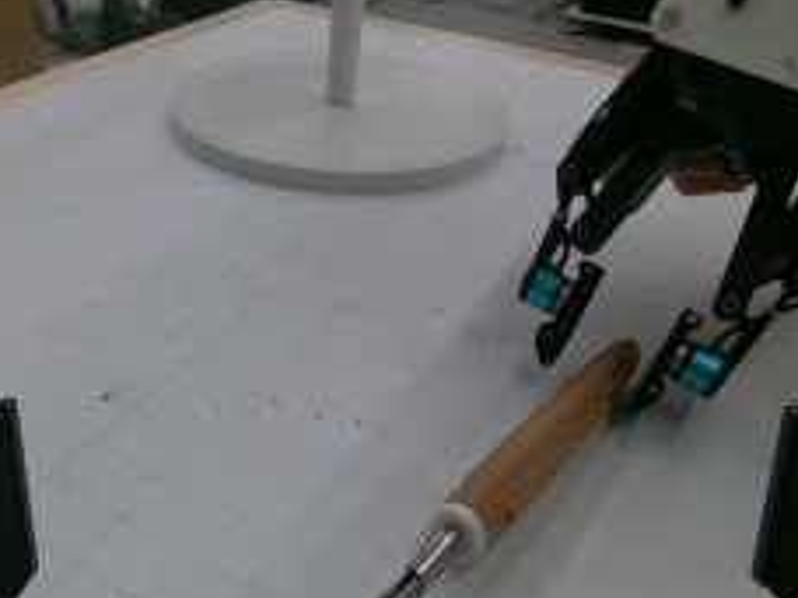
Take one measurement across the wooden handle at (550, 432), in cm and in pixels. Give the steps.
Actual span ≈ 1.7 cm
Edge pixels: (531, 413), (570, 453)
Apparent span = sqrt((570 - 531)^2 + (453 - 413)^2) = 56 px
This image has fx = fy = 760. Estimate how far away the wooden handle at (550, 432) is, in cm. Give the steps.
Distance = focal length * actual span / apparent span = 760 * 1.7 / 56 = 23.1 cm
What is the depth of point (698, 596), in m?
0.22
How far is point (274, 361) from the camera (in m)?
0.29
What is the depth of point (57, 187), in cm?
40.0
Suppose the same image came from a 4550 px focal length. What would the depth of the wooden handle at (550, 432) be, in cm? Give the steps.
Distance = focal length * actual span / apparent span = 4550 * 1.7 / 56 = 138.1 cm
